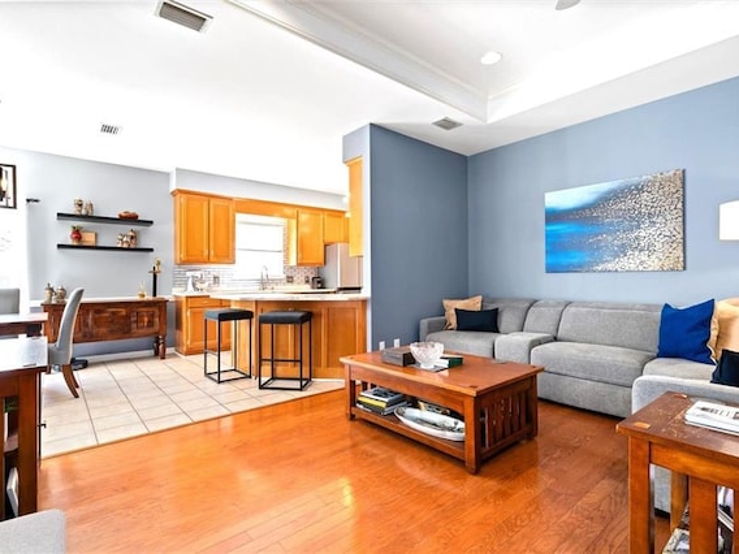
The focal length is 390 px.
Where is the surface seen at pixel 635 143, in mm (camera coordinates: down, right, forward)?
(-1271, 2530, 3764)

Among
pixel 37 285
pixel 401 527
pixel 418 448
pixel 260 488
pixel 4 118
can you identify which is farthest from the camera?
pixel 37 285

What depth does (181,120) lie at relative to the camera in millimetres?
3969

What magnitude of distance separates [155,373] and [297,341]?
5.82ft

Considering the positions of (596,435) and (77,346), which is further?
(77,346)

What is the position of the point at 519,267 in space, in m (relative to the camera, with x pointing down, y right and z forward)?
(-0.12, 1.80, 4.71)

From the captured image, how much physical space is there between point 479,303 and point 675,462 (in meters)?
3.40

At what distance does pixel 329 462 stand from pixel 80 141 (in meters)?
4.71

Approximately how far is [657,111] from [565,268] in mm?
1643

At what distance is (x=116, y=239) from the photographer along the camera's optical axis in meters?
5.34

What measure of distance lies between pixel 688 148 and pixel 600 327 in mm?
1719

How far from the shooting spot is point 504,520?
1768 millimetres

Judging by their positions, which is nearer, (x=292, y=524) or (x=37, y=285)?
(x=292, y=524)

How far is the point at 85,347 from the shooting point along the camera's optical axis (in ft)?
16.3

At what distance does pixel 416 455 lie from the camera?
95.0 inches

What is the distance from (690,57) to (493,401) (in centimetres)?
290

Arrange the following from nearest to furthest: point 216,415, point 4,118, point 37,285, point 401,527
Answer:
point 401,527
point 216,415
point 4,118
point 37,285

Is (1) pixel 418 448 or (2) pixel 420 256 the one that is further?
(2) pixel 420 256

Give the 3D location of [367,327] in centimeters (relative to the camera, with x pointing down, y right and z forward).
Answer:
(54, -2, 415)

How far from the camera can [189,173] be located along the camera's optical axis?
571 cm

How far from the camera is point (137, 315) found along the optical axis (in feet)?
16.3

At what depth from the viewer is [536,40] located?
3059 millimetres

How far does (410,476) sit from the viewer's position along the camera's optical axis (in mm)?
2156
